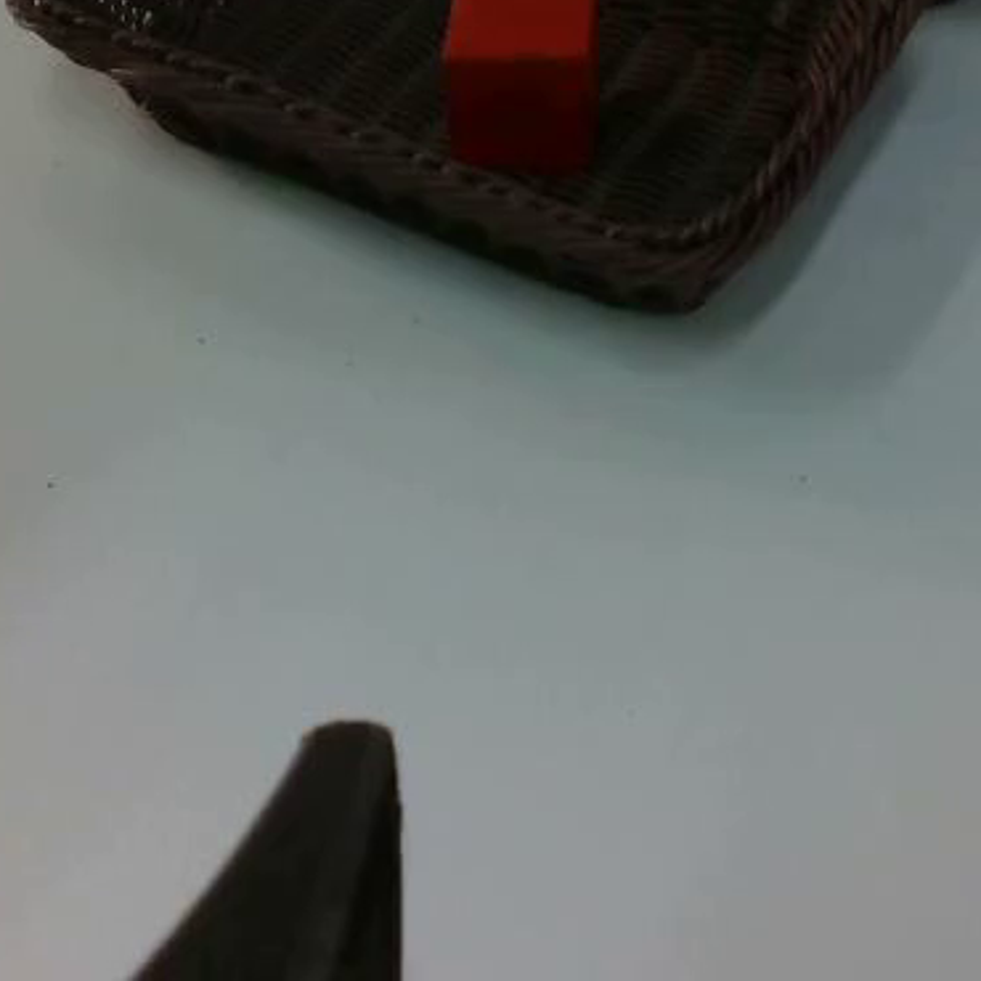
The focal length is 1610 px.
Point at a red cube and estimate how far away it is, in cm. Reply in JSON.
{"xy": [518, 64], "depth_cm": 53.1}
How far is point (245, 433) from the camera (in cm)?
50.9
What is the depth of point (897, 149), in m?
0.590
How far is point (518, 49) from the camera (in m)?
0.531
